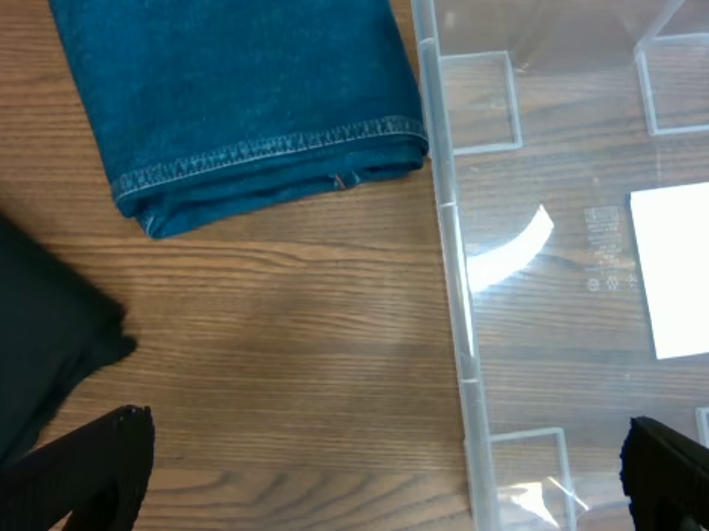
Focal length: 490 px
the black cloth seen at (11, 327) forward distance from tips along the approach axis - 18.1 centimeters.
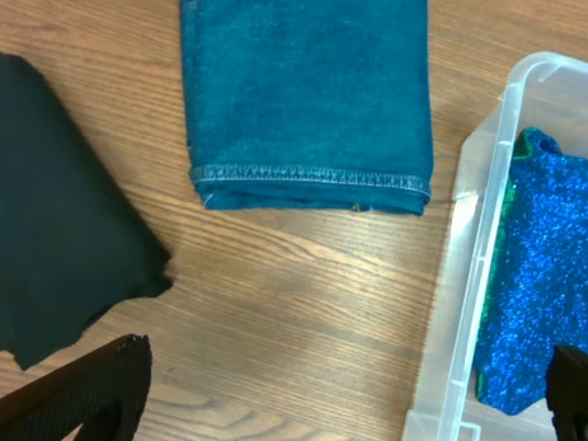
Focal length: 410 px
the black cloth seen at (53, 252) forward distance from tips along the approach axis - 20.9 centimeters.
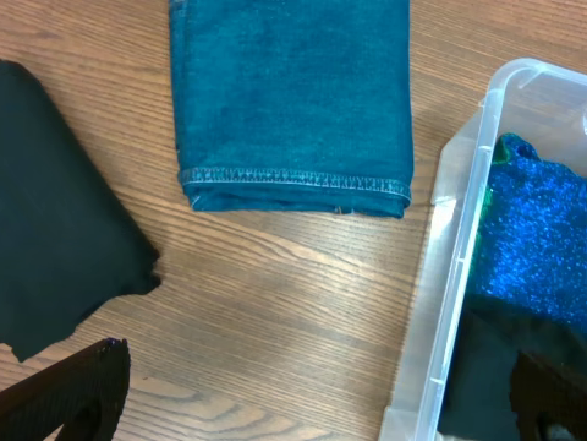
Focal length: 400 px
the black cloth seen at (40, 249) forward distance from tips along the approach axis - 21.5 centimeters.
